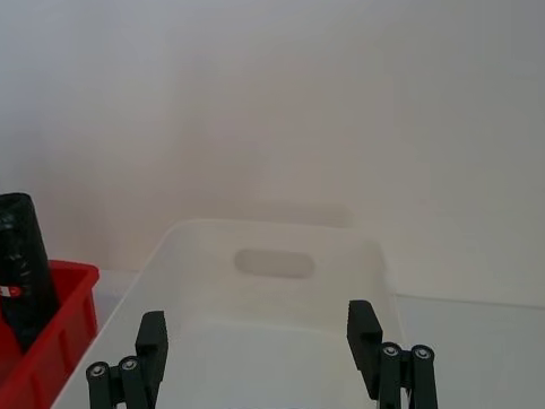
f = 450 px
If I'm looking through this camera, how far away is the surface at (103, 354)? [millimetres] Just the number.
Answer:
286
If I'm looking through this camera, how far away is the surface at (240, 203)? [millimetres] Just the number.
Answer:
492
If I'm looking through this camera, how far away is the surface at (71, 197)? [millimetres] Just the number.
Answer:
513
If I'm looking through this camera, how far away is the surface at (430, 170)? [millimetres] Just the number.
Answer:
449
